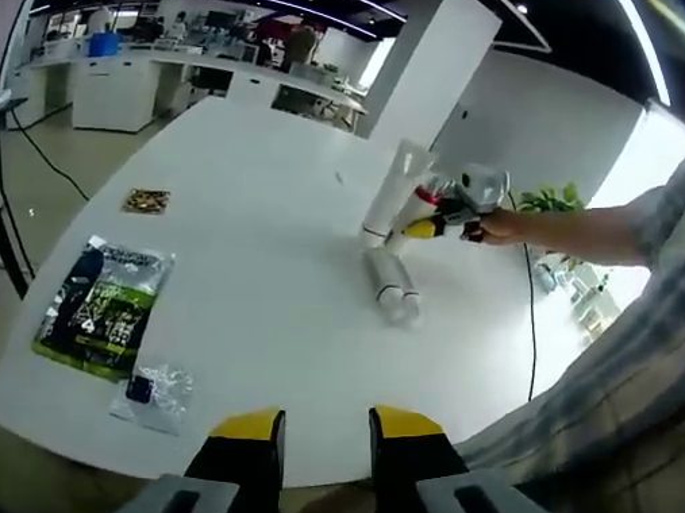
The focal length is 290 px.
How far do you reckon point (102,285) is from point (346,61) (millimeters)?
~6007 mm
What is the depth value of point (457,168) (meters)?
Estimated at 3.120 m.
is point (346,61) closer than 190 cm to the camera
no
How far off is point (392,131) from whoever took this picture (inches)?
103.0 in, roughly.
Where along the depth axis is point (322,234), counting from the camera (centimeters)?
The depth is 44.3 cm.
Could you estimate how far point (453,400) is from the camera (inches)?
I'd estimate 11.7 in.
